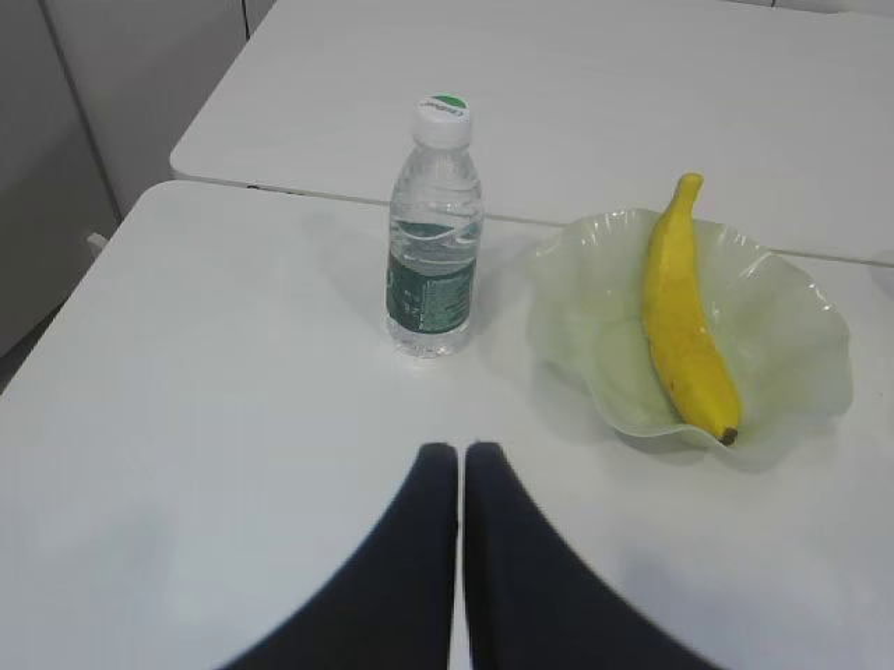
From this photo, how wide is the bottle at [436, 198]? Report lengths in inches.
I'd put it at 2.1 in.
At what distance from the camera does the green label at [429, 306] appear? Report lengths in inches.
16.9 in.
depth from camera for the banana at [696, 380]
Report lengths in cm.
42.5 cm.
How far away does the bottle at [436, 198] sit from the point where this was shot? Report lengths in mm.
I'd estimate 389 mm.
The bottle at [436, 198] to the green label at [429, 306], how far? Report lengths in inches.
Around 2.9 in, point to point.
